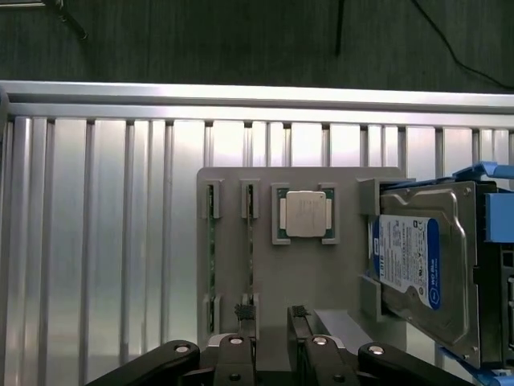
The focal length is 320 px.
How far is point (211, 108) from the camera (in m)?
0.321
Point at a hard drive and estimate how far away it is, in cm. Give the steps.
Pixel: (436, 267)
Endpoints: (430, 184), (443, 345)
Size in pixels = √((443 - 430)² + (345 - 184)²) = 162 px
Physical size ≈ 10.1 cm
Depth = focal length × physical size / size in pixels = 320 × 10.1 / 162 = 20.0 cm
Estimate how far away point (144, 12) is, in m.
1.185
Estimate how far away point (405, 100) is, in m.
0.328
